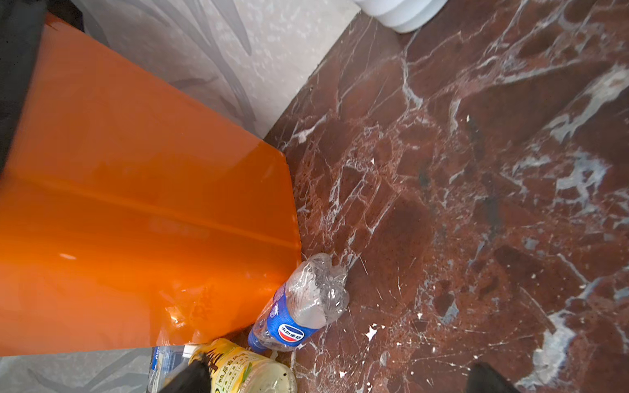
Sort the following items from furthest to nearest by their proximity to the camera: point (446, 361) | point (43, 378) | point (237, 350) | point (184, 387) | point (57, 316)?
point (43, 378)
point (237, 350)
point (57, 316)
point (446, 361)
point (184, 387)

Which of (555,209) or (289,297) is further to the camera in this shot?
(289,297)

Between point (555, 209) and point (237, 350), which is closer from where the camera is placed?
point (555, 209)

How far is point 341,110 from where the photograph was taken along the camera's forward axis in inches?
15.05

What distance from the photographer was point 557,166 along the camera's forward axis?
0.560ft

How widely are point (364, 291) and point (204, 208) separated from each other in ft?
0.587

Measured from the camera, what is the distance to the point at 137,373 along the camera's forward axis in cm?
74.6

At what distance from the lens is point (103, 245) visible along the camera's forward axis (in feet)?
0.726

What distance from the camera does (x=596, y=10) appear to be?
18.2cm

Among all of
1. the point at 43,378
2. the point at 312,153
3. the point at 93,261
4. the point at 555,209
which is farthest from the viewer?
the point at 43,378

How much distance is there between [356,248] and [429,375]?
0.126 metres

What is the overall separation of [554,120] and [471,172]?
0.197 feet

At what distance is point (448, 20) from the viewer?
283 millimetres

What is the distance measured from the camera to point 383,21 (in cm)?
31.4

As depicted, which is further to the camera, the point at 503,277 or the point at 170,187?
the point at 170,187

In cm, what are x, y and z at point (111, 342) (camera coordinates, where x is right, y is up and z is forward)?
(-23.8, -16.2, 33.4)

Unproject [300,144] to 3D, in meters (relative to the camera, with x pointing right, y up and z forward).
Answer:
(-0.021, 0.074, 0.442)

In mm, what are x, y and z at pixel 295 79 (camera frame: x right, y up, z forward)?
(-31, 189, 502)

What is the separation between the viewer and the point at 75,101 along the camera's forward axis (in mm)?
261

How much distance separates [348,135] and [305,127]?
0.110 meters

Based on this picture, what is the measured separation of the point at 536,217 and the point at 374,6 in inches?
9.61

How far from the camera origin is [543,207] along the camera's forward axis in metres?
0.170

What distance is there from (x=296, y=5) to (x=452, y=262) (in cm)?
41.0
